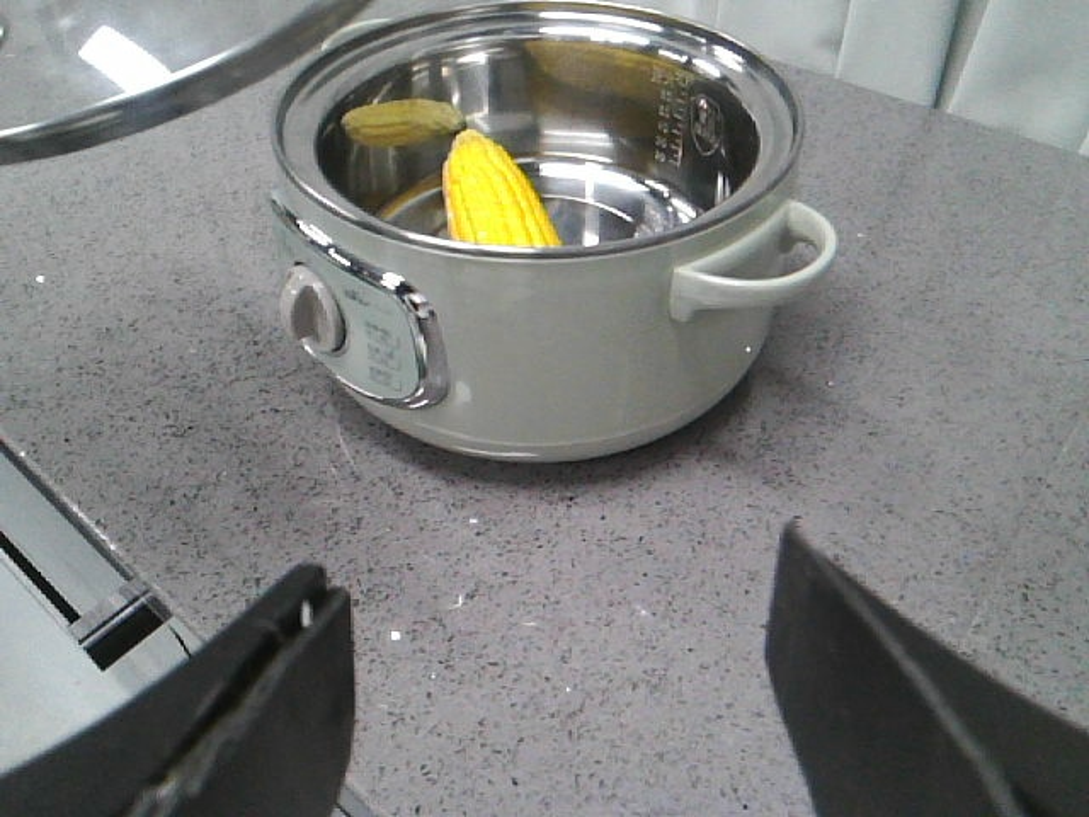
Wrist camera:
Please state how far the corn @ <395, 123> has to travel left/right, up/down and forward/back, in directions relative to the camera, to get to the round knob @ <312, 315>. I need it in cm.
left by 2.0 centimetres, down by 11.0 centimetres and back by 9.1 centimetres
right or left: where does the pot @ <652, 131> have to go to get to the corn?
left
in this photo, which way does the lid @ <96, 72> have to slide to end up at the round knob: right or left?
right
Does moving the lid to where the round knob is mean moving it farther from the camera or closer to the camera?
farther
